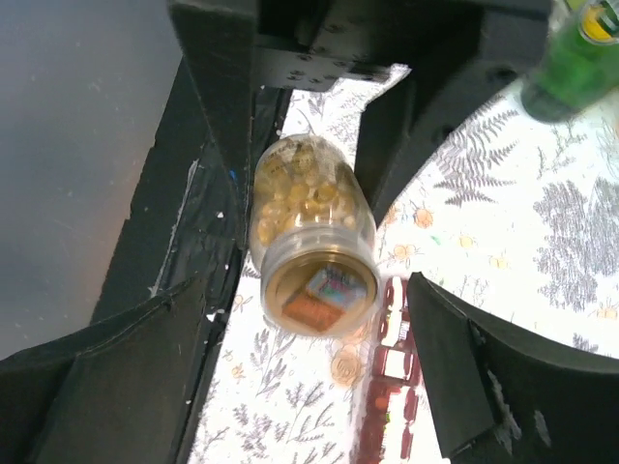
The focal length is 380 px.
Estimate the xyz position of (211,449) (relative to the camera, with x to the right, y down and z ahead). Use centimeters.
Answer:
(-8.5, 18.4, 32.6)

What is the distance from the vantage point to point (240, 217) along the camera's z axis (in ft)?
0.54

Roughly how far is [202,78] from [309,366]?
0.28m

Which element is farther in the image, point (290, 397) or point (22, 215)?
point (22, 215)

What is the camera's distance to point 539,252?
0.34 m

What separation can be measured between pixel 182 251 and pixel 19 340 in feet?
0.59

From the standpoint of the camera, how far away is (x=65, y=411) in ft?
0.21

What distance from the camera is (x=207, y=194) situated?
381mm

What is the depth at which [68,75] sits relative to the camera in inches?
16.92

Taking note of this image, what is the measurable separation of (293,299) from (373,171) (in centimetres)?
7.1

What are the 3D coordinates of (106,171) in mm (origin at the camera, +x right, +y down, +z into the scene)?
(-214, -68, 397)

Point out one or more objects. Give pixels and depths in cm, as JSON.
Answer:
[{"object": "green bottle", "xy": [572, 57], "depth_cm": 29.3}]

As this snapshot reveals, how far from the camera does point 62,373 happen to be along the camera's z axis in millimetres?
63

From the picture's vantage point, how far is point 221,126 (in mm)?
128

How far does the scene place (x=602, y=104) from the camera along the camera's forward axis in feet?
1.19

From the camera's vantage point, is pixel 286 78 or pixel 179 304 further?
pixel 286 78

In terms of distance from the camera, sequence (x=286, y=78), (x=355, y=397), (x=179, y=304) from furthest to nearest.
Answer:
1. (x=355, y=397)
2. (x=286, y=78)
3. (x=179, y=304)

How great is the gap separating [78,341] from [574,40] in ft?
1.20
